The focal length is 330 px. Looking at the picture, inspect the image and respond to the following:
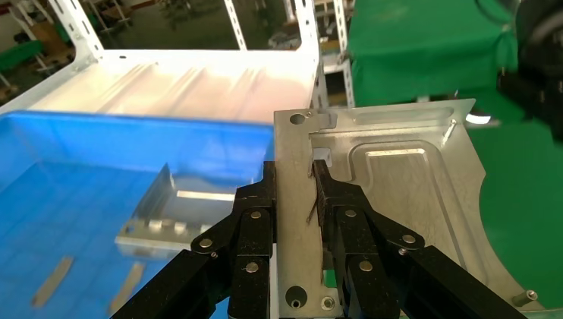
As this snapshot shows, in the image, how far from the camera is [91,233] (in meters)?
0.368

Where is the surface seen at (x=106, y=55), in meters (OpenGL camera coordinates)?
(-0.419, 0.248, -0.777)

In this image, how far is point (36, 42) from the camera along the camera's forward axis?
3.886 meters

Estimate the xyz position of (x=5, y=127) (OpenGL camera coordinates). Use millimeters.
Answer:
(-385, 44, -446)

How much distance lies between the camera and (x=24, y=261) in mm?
347

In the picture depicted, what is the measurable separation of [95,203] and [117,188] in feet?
0.099

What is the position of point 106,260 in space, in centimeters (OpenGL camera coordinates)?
(-18.4, -10.6, -33.7)

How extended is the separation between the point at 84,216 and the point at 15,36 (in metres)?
5.220

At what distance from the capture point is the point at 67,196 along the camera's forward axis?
42.2 cm

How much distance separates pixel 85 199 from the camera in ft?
1.355

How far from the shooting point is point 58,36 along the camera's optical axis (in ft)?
13.371

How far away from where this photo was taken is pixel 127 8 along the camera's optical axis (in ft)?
16.498

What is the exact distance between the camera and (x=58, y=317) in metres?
0.294

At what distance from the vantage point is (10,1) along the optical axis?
13.580 feet
